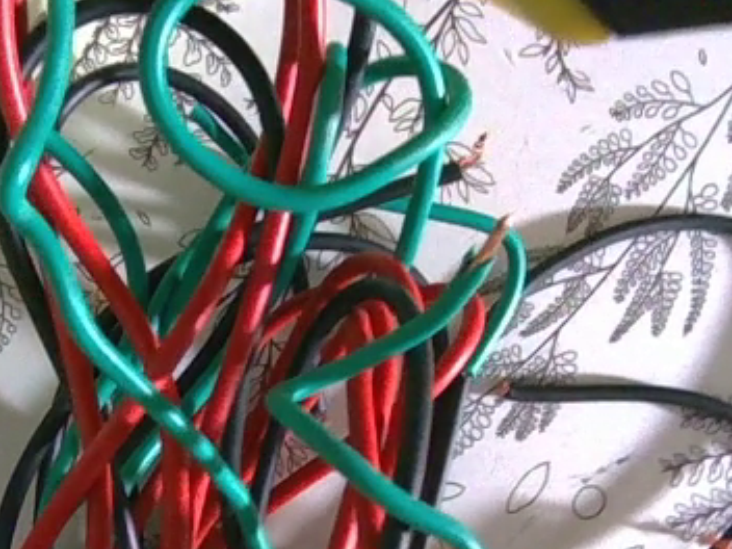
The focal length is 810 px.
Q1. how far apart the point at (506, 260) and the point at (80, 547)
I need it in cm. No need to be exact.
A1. I get 9 cm.

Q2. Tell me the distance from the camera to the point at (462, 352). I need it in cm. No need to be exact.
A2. 13 cm or so.

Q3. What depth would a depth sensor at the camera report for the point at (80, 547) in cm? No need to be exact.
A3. It's 13 cm away.

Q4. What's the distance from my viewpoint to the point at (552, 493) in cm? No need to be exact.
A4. The point at (552, 493) sits about 15 cm away.

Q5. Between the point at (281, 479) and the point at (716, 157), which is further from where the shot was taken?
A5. It would be the point at (716, 157).

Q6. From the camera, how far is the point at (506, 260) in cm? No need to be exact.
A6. 15 cm.

